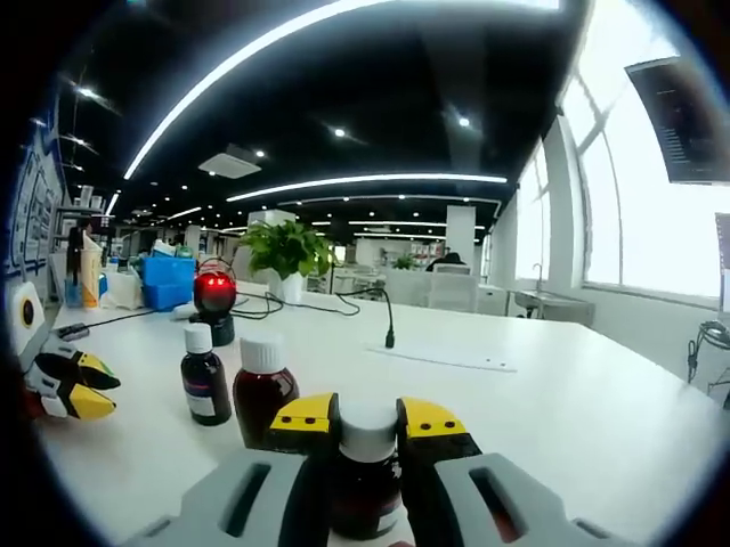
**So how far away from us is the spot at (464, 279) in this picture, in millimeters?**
It's 1084 millimeters away.

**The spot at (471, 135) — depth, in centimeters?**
The camera is 266.2 centimeters from the spot at (471, 135).

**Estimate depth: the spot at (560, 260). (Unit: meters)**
I'd say 1.822 meters.

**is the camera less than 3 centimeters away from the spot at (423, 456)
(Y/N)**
N

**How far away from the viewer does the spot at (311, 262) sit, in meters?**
Approximately 0.838 meters.

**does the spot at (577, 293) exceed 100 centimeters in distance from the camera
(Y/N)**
Y

